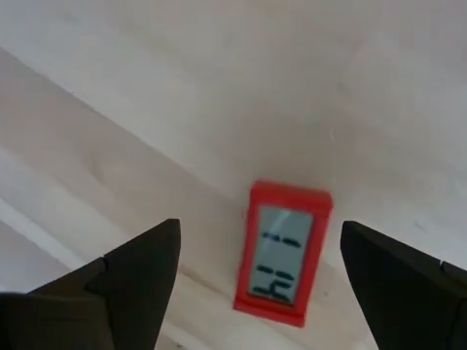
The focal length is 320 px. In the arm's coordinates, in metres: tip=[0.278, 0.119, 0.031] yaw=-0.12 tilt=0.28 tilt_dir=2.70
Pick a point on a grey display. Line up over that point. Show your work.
Grey display: at (283, 262)
Spot straight below the gripper: (271, 205)
Offset right in the image ≈ 0.006 m
Offset up in the image ≈ -0.028 m
Image right, in the arm's axes = (cos(yaw), sin(yaw)) = (cos(-0.12), sin(-0.12)) = (0.993, -0.120)
Image up, in the arm's axes = (-sin(yaw), cos(yaw)) = (0.120, 0.993)
Move = offset right × image right + offset up × image up = 0.006 × (0.993, -0.120) + (-0.028) × (0.120, 0.993) = (0.003, -0.029) m
New position = tip + move = (0.278, 0.119) + (0.003, -0.029) = (0.281, 0.090) m
Distance to move = √(0.003² + (-0.029)²) = 0.029 m
Already lined up (within 0.02 m)? 0.029 ≥ 0.02, so no
